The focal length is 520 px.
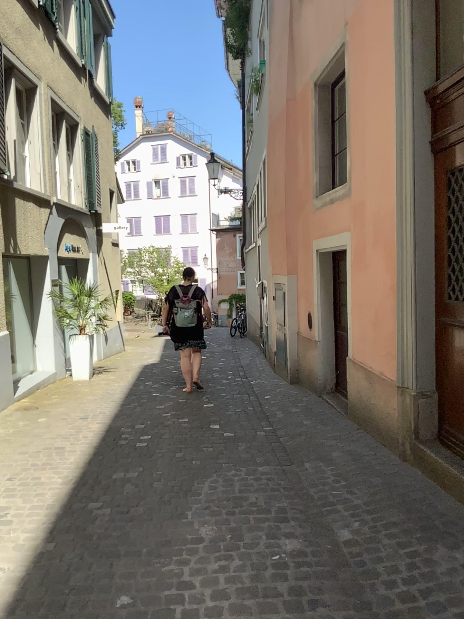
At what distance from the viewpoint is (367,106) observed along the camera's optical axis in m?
4.11

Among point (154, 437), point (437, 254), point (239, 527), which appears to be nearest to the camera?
point (239, 527)

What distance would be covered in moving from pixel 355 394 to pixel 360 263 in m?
1.16

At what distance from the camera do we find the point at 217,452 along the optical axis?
4.17m

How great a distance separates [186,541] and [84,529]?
588 millimetres

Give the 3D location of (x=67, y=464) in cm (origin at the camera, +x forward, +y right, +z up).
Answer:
(392, -126, -119)

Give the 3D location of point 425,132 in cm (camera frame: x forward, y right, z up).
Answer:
(335, 125, 114)

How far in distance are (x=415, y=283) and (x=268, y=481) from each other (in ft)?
5.51

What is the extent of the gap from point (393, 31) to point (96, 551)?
360 centimetres

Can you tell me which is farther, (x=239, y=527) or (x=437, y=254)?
(x=437, y=254)

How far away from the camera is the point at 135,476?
12.0 feet

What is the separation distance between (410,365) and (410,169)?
1.32 meters

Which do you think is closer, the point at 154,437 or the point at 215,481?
the point at 215,481

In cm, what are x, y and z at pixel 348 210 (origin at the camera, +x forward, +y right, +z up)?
(465, 104, 88)

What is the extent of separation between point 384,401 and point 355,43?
2949mm

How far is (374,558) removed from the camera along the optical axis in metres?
2.46

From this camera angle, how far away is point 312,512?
3.00m

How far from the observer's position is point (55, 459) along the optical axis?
4047mm

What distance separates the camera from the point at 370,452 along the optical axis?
12.7ft

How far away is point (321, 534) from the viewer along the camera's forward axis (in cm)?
273

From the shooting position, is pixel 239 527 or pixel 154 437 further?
pixel 154 437

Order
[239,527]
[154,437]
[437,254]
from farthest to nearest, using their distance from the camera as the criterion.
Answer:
[154,437] > [437,254] > [239,527]

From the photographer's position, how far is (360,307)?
173 inches
